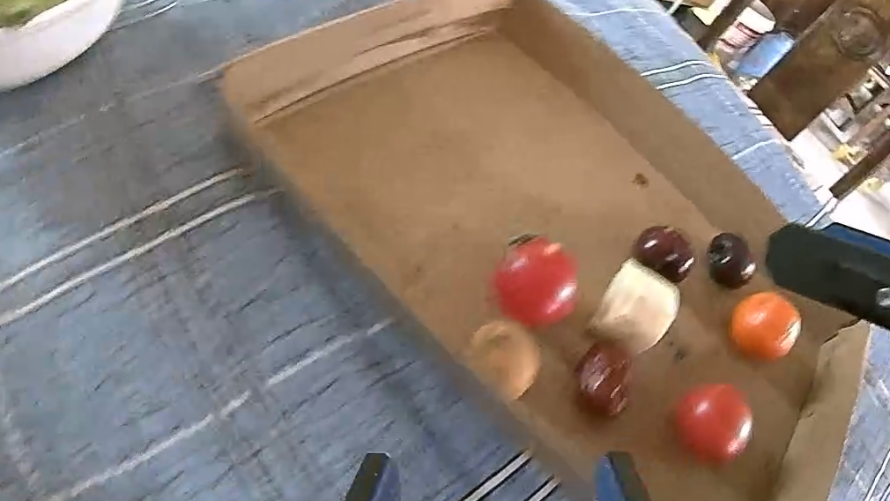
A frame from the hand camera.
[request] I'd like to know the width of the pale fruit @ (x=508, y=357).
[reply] Approximately 2.7 cm
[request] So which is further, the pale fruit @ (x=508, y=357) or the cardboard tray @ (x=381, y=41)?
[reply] The cardboard tray
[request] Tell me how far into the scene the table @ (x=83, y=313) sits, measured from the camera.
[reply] Approximately 15.3 cm
